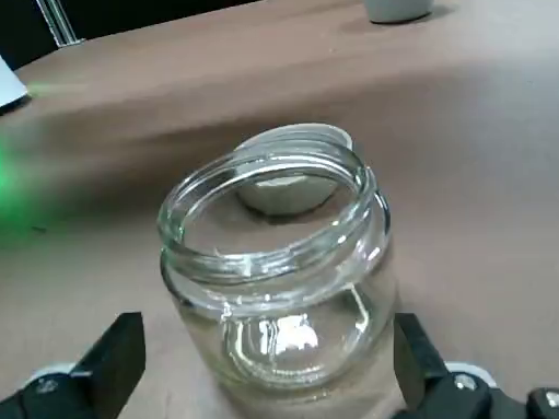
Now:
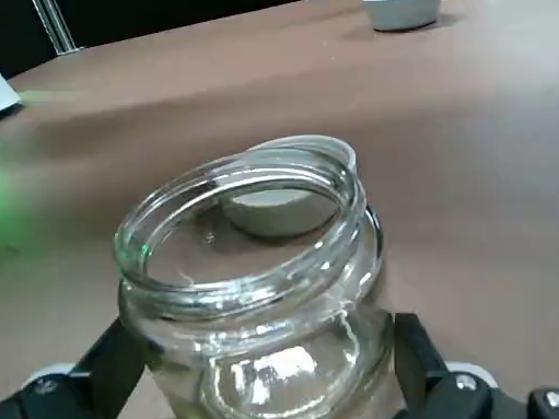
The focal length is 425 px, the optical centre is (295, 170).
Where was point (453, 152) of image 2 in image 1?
[443, 136]
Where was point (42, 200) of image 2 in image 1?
[60, 185]
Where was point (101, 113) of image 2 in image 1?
[108, 104]
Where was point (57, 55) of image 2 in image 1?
[58, 47]
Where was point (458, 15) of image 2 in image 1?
[453, 7]
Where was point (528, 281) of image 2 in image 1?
[504, 244]
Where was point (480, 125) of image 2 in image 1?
[469, 111]
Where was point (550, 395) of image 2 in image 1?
on the gripper
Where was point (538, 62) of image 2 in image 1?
[525, 52]
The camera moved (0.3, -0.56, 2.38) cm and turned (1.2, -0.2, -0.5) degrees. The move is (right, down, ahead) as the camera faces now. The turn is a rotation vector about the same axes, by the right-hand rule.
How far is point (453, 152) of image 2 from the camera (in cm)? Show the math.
Same point in image 1: (443, 136)
Lens distortion: small
Corrected for the turn = (443, 136) rotated by (-1.2, 0.2, 0.5) degrees = (445, 146)
Shift in x = 445 - 453 = -8 px, too small to triangulate
Estimated depth ~ 26.8 cm
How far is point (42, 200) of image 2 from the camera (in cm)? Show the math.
Same point in image 1: (60, 185)
Lens distortion: small
Corrected for the turn = (60, 185) rotated by (-1.2, 0.2, 0.5) degrees = (62, 192)
Shift in x = 62 - 42 = 20 px
Pixels from centre = 62 - 295 = -233 px
Depth = (focal length * move right - pixels from centre * move ahead) / shift = (425 * 0.3 - (-233) * 2.38) / 20 = (127.5 - (-554.54)) / 20 = 682.04 / 20 = 34.1 cm
